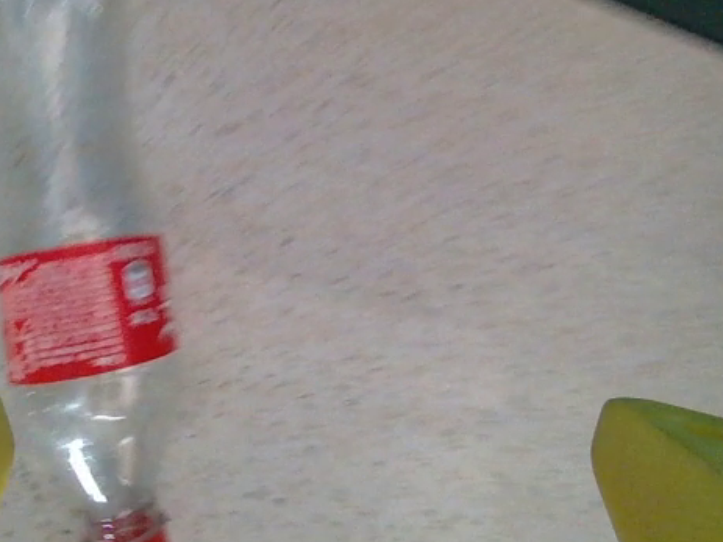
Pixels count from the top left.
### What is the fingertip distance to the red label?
0.134 metres.

